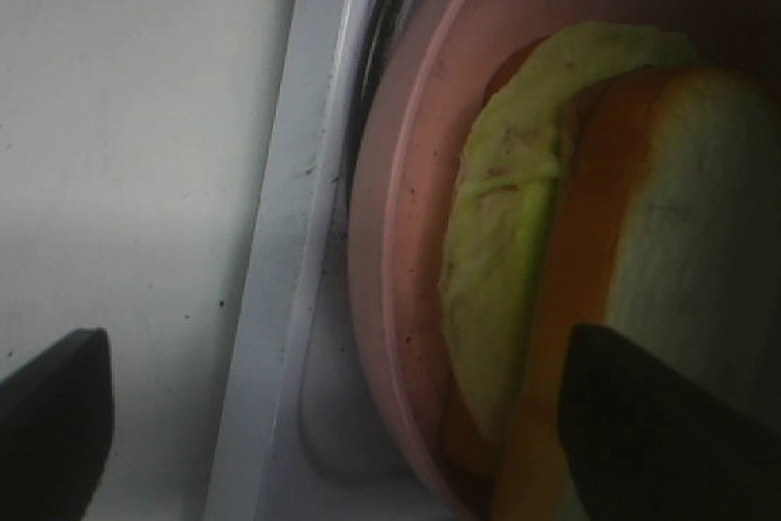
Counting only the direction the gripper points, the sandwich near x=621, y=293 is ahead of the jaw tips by 5.8 cm.
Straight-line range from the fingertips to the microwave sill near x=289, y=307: 7.7 cm.
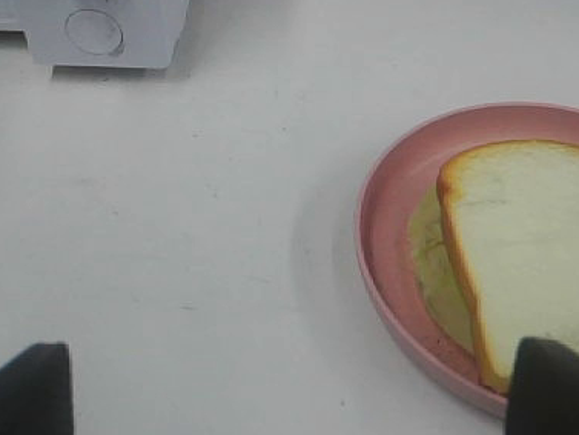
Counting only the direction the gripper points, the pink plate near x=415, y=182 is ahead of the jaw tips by 32.8 cm.
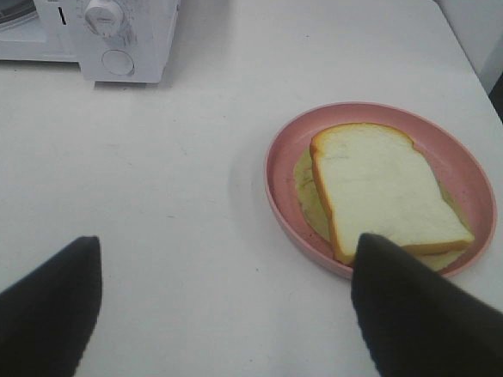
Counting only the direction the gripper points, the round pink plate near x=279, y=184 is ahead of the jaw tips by 28.5 cm.
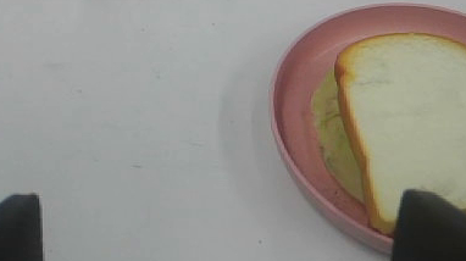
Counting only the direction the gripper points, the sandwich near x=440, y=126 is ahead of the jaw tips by 23.4 cm.
